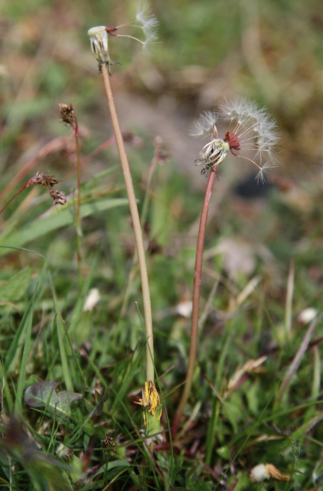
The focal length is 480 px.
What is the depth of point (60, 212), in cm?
25.7
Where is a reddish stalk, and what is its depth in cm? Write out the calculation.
Pixel: (195, 304)
Edges: (174, 433), (211, 170)
Apparent span = sqrt((211 - 174)^2 + (433 - 170)^2) = 266 px
Actual span ≈ 11.2 cm
Distance = focal length * actual span / apparent span = 480 * 11.2 / 266 = 20.2 cm
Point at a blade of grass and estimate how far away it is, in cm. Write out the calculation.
Pixel: (24, 361)
Edges: (16, 415), (36, 286)
Apparent span = sqrt((36 - 16)^2 + (415 - 286)^2) = 131 px
Actual span ≈ 5.4 cm
Distance = focal length * actual span / apparent span = 480 * 5.4 / 131 = 19.8 cm
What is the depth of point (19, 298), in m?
0.252
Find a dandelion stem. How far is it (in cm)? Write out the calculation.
Pixel: (136, 224)
Edges: (104, 65), (153, 379)
Apparent span = sqrt((153 - 104)^2 + (379 - 65)^2) = 318 px
Actual span ≈ 12.6 cm
Distance = focal length * actual span / apparent span = 480 * 12.6 / 318 = 19.0 cm
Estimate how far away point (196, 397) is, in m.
0.242
